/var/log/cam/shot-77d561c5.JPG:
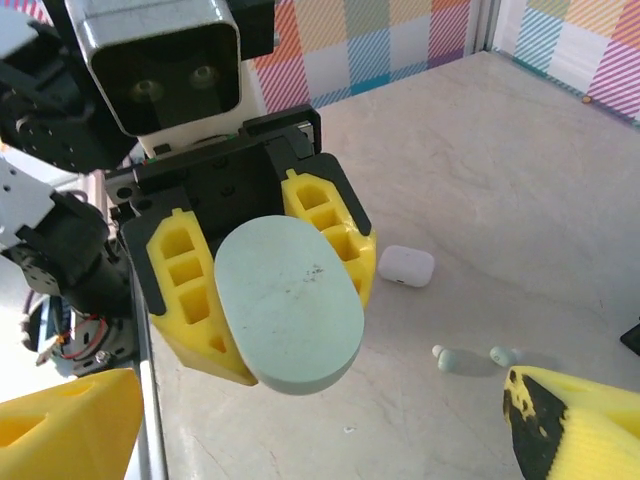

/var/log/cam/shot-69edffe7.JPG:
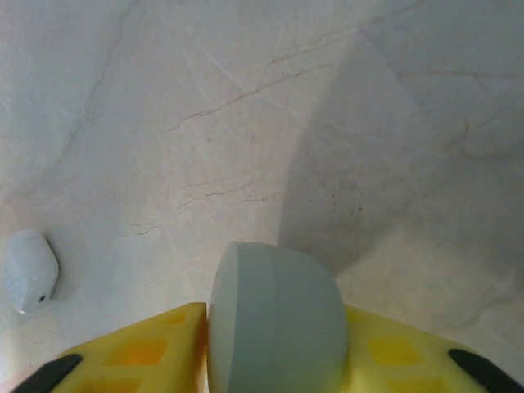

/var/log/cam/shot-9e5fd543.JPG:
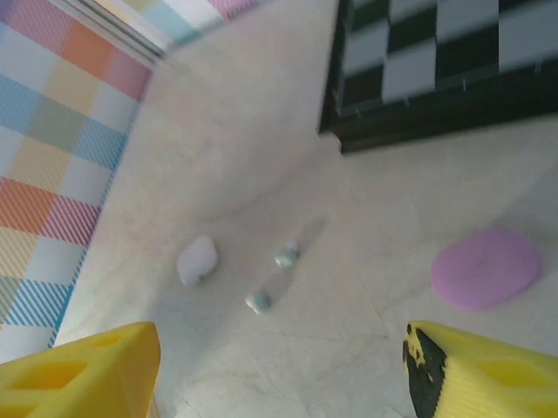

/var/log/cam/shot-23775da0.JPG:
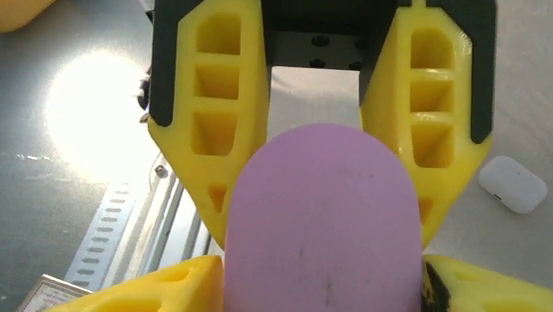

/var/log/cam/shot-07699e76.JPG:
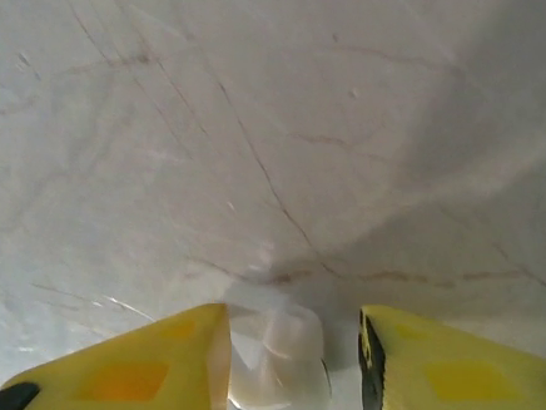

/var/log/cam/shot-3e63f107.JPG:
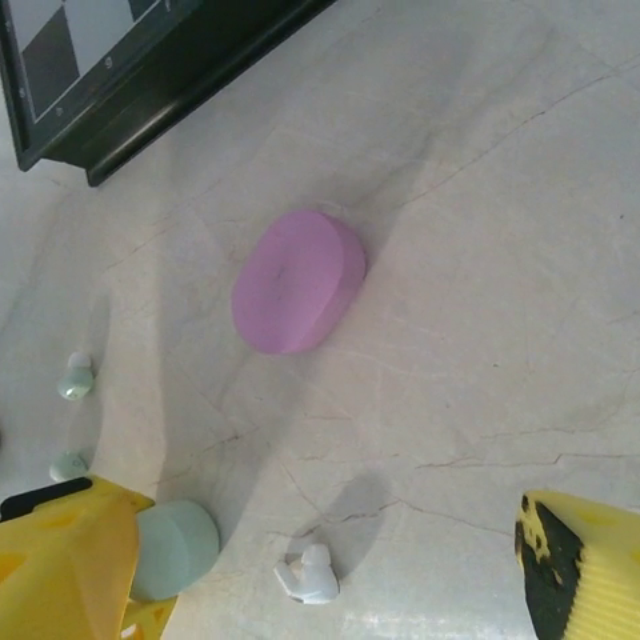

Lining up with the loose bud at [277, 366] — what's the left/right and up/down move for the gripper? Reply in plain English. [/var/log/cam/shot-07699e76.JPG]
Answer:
Just 0.3 cm to the left and 1.2 cm down.
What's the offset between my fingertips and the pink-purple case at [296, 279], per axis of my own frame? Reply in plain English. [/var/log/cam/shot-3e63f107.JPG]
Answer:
Move 0.9 cm to the left, 0.1 cm up and 11.3 cm forward.
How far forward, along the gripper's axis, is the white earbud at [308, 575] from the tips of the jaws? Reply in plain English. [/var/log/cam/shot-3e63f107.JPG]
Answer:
Estimated 7.5 cm.
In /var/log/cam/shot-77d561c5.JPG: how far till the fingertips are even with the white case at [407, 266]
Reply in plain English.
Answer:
About 31.1 cm, forward only.
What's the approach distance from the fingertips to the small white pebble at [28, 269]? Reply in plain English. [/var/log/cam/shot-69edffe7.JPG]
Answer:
It's 9.9 cm.
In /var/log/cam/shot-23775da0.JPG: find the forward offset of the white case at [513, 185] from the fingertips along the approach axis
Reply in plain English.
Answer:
25.0 cm along the approach axis.
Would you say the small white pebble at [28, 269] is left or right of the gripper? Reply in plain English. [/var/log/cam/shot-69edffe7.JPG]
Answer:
Easy: left.
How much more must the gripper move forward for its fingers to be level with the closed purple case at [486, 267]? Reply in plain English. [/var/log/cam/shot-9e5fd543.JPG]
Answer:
9.8 cm.
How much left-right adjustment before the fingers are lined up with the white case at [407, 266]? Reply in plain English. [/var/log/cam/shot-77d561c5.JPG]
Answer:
9.9 cm to the right, roughly.
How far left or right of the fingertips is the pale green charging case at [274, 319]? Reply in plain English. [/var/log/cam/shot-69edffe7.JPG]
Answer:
About 0.2 cm to the right, I think.
